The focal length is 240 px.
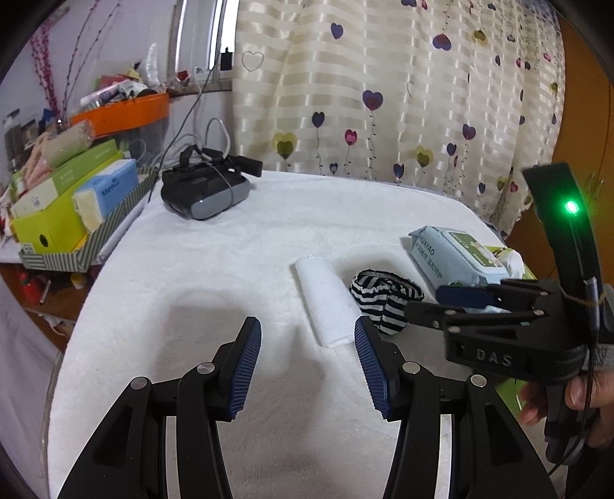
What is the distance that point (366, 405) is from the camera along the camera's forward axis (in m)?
0.163

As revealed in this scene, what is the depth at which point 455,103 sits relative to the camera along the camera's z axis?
1.694 ft

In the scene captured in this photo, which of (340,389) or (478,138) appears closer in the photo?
(340,389)

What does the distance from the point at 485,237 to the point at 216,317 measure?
0.541 meters

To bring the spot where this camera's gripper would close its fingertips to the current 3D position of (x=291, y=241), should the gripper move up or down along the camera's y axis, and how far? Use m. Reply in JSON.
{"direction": "up", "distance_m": 0.061}

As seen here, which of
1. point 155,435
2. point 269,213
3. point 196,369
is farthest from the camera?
point 269,213

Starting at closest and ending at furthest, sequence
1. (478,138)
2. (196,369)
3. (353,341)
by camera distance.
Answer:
1. (196,369)
2. (353,341)
3. (478,138)

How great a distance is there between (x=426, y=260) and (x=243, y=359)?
0.273m

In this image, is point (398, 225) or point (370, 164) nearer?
point (398, 225)

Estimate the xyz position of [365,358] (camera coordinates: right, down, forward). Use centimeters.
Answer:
(2.6, 4.3, 9.6)

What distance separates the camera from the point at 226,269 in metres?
0.262

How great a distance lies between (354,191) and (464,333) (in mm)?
405

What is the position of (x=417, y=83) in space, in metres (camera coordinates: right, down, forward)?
(0.327, -0.521, 0.492)

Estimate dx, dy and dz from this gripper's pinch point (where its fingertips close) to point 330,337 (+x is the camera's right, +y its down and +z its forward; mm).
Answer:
(21, 32, 68)

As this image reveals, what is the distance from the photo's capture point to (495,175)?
0.717 m

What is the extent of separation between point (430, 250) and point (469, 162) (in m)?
0.758

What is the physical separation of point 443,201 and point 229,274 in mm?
540

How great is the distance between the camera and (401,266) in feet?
0.991

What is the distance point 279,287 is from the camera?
0.252 m

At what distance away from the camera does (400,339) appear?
0.216 m

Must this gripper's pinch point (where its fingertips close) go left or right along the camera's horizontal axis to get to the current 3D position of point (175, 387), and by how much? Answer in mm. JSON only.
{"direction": "left", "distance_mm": 47}

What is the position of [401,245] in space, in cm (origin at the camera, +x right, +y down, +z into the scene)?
(14.5, -2.3, 33.9)

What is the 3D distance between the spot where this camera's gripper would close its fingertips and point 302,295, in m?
0.117

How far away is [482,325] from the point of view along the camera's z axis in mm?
106

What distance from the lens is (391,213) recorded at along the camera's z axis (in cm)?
41.4

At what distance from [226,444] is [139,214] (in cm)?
43.0

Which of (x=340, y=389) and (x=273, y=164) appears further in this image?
(x=273, y=164)
